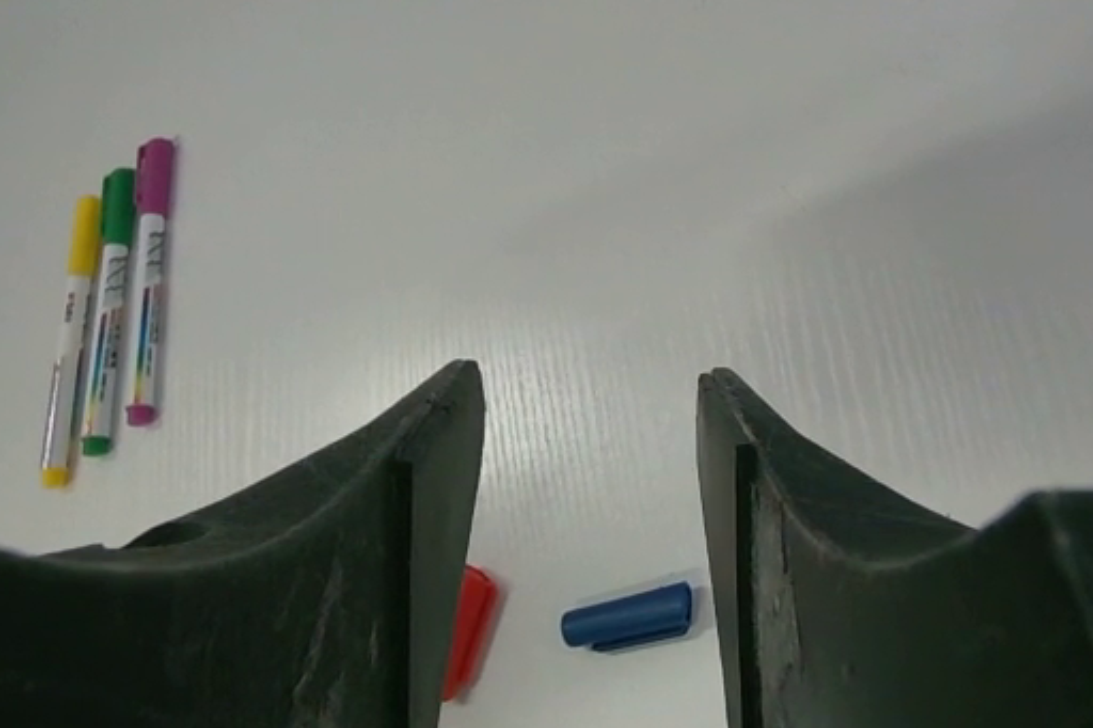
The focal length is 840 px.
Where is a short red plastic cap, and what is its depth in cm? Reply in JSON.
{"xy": [474, 609], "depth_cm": 27.1}
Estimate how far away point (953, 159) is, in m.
0.258
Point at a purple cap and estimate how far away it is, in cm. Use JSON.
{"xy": [159, 154], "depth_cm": 40.2}
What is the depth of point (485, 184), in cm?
32.7
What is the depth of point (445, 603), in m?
0.125
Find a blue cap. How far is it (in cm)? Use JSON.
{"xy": [645, 618], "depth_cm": 24.6}
